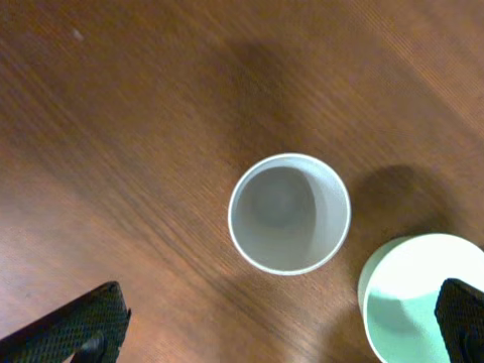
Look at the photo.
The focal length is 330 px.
depth to the white cup at x=289, y=208 (metres) = 0.29
